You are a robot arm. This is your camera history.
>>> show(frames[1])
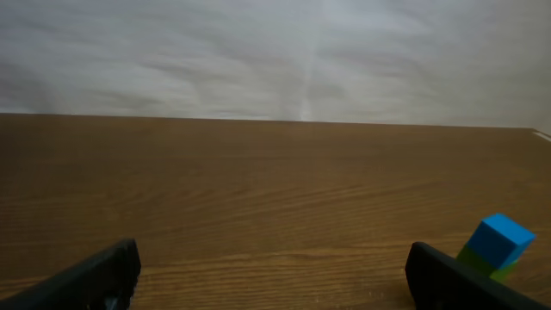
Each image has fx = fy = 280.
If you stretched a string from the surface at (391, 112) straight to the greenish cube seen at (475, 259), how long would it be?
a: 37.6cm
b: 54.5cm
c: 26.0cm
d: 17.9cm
b: 54.5cm
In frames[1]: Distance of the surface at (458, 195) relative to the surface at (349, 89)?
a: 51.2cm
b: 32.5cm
b: 32.5cm
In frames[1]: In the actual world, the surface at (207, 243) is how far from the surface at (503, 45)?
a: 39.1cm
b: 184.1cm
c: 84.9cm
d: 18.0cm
c: 84.9cm
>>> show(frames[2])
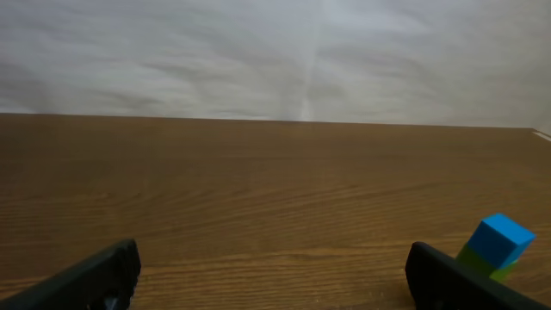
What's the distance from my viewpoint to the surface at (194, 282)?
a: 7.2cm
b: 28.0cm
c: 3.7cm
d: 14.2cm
b: 28.0cm
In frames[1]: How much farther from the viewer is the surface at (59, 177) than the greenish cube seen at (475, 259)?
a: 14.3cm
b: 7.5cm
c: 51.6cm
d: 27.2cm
a: 14.3cm
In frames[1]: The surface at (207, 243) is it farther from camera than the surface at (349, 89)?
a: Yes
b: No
b: No
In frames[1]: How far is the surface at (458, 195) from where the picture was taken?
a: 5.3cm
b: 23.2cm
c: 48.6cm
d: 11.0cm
c: 48.6cm
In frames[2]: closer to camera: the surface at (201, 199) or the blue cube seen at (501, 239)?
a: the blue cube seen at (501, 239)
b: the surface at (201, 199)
a: the blue cube seen at (501, 239)
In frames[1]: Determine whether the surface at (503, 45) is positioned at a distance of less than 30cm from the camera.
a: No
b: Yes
a: No
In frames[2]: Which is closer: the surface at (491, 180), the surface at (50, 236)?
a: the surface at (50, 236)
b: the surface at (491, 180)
a: the surface at (50, 236)
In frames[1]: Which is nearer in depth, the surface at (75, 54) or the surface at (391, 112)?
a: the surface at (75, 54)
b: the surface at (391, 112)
a: the surface at (75, 54)
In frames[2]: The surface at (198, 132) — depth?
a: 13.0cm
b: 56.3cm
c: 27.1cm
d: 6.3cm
b: 56.3cm
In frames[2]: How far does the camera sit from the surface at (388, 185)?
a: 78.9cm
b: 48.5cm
b: 48.5cm
